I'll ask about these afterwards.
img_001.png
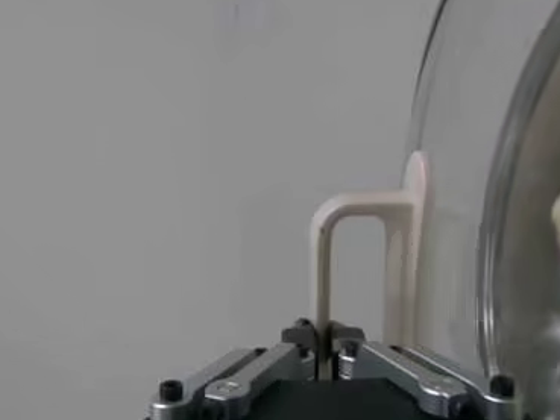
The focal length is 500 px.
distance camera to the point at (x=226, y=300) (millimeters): 578
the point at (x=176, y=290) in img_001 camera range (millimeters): 579
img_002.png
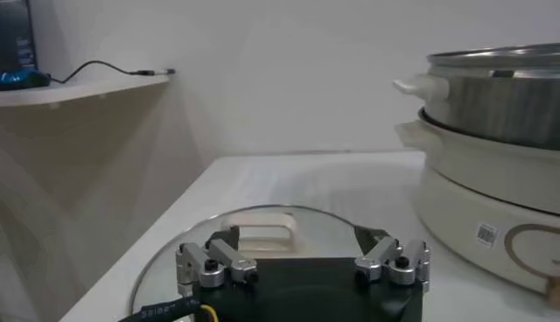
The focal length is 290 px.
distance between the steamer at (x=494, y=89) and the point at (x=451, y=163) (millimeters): 86
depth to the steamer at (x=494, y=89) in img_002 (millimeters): 244
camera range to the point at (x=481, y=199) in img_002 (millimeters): 278
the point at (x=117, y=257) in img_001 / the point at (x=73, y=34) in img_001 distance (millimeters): 247
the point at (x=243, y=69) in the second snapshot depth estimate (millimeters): 656
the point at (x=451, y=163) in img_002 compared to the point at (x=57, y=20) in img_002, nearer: point at (x=451, y=163) in img_002
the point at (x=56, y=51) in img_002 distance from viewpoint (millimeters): 702
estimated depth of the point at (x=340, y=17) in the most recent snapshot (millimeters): 592
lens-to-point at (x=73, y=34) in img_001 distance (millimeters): 540
